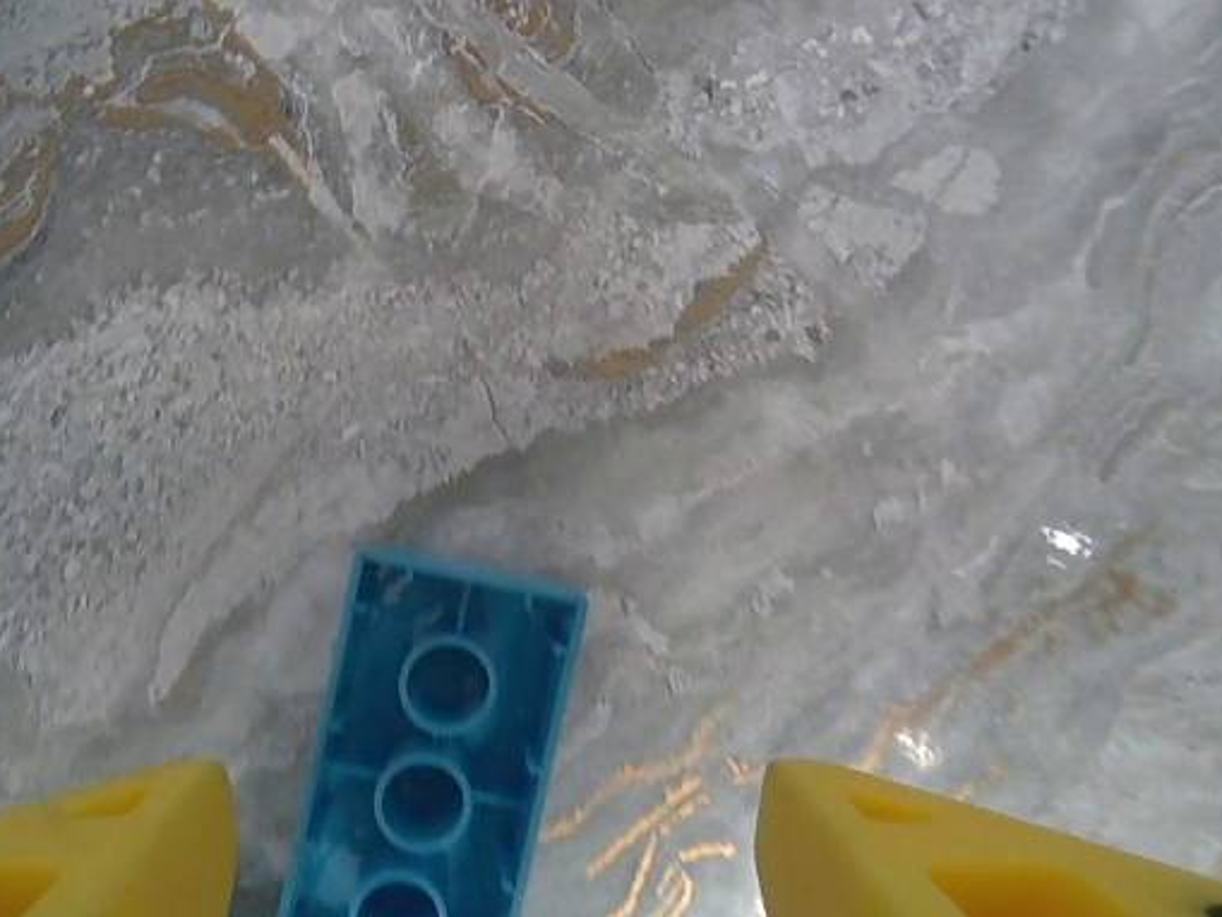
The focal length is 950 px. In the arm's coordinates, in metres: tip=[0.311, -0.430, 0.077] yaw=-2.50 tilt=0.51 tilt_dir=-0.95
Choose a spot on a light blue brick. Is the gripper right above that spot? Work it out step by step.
Light blue brick: at (435, 810)
Going straight down, the gripper lands at: (491, 733)
Offset right in the image ≈ -0.008 m
Offset up in the image ≈ -0.010 m
Image right, in the arm's axes = (cos(yaw), sin(yaw)) = (cos(-2.50), sin(-2.50)) = (-0.801, -0.598)
Image up, in the arm's axes = (-sin(yaw), cos(yaw)) = (0.598, -0.801)
Move = offset right × image right + offset up × image up = -0.008 × (-0.801, -0.598) + (-0.010) × (0.598, -0.801) = (0.000, 0.013) m
New position = tip + move = (0.311, -0.430) + (0.000, 0.013) = (0.311, -0.417) m
Distance to move = √(0.000² + 0.013²) = 0.013 m
Lined up (within 0.02 m)? 0.013 < 0.02, so yes
